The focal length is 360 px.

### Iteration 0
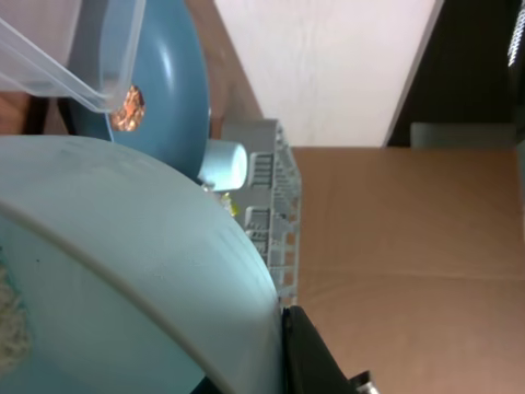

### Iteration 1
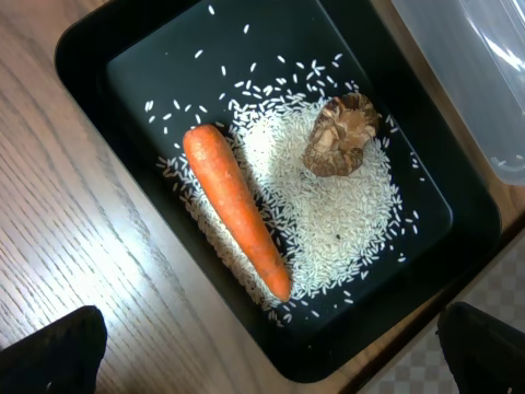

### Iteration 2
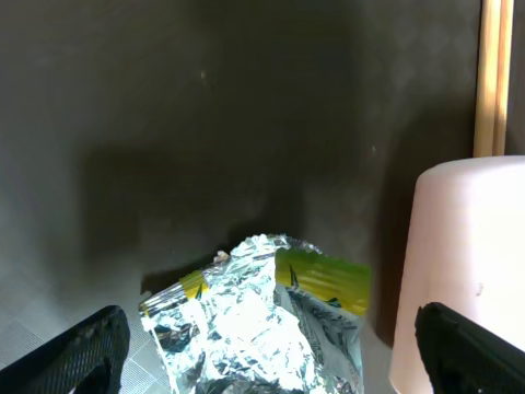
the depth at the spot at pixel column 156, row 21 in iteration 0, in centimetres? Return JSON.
{"estimate_cm": 34.8}

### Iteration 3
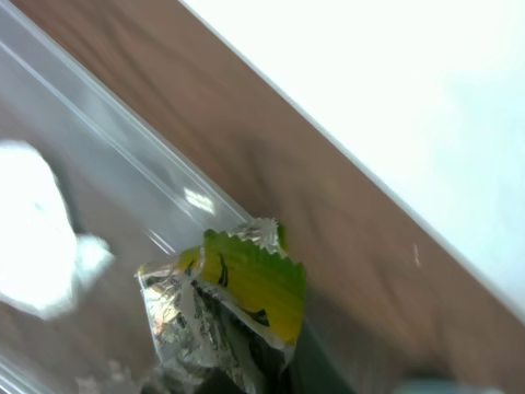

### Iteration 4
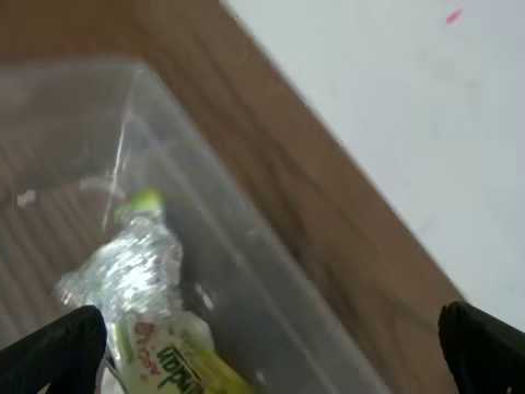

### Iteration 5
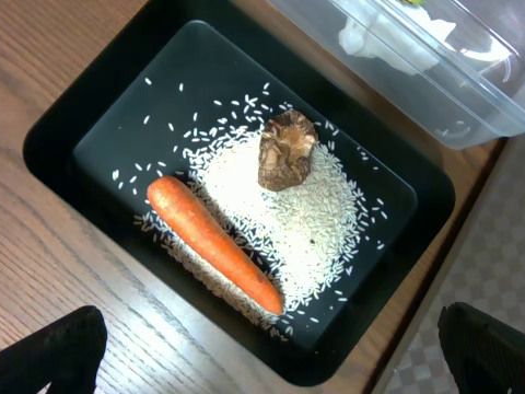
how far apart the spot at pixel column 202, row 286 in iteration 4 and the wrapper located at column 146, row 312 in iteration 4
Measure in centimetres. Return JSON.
{"estimate_cm": 4.6}
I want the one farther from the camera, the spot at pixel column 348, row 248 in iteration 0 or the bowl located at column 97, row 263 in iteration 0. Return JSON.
{"estimate": "spot at pixel column 348, row 248 in iteration 0"}
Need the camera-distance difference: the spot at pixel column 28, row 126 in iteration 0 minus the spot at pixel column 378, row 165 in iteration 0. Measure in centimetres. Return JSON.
{"estimate_cm": -90.4}
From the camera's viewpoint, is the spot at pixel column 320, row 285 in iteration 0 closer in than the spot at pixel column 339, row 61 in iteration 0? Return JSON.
{"estimate": false}
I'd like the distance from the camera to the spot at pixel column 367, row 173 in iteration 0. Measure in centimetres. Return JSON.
{"estimate_cm": 114.7}
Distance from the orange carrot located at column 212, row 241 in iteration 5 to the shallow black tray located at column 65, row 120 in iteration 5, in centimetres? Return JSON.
{"estimate_cm": 14.2}
